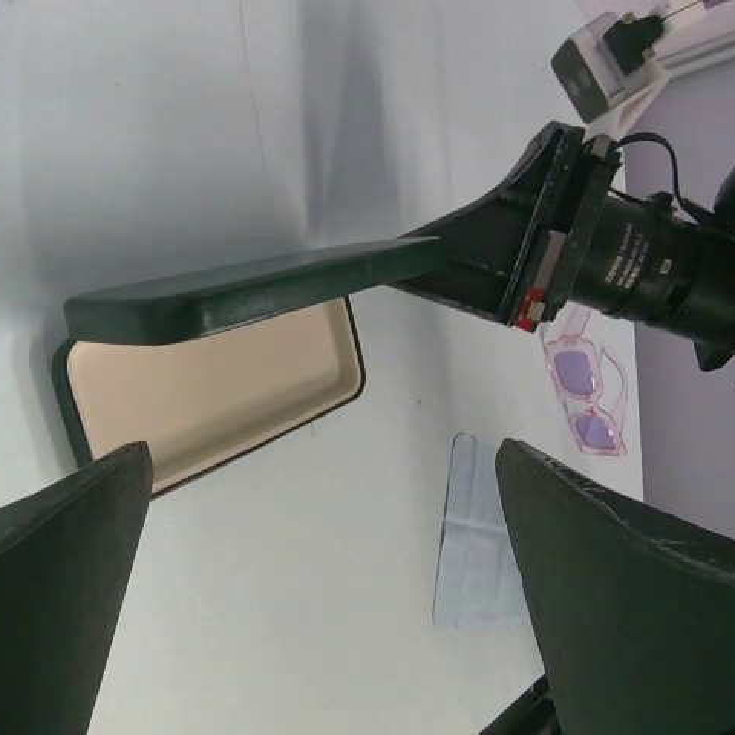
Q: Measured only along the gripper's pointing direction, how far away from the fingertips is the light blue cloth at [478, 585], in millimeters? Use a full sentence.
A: Only counting the approach direction, the light blue cloth at [478, 585] is forward of the fingertip plane by 79 millimeters.
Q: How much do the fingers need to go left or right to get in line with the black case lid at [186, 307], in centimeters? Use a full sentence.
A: The sideways correction needed to align the end effector with the black case lid at [186, 307] is 3.7 centimeters to the left.
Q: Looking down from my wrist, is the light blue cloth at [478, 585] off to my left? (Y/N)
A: N
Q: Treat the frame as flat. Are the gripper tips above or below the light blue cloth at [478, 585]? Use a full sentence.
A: In the frame, the gripper tips are above the light blue cloth at [478, 585].
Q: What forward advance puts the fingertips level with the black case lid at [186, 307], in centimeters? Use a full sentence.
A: The gripper's remaining advance to be level with the black case lid at [186, 307] is 3.8 centimeters.
